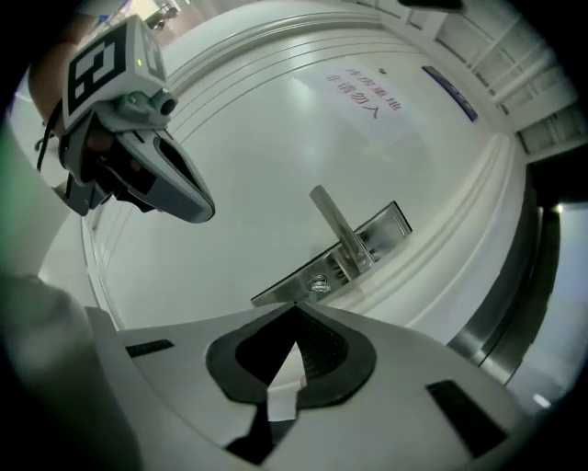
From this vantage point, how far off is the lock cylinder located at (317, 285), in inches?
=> about 8.8 inches
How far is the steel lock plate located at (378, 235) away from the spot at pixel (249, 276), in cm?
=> about 24.1 centimetres
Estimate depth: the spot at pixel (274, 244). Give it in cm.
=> about 24.1 centimetres
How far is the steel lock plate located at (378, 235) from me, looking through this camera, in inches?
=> about 8.6 inches
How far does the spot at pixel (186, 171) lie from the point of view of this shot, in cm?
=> about 11.8 centimetres
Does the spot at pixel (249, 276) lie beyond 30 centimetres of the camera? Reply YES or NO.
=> NO
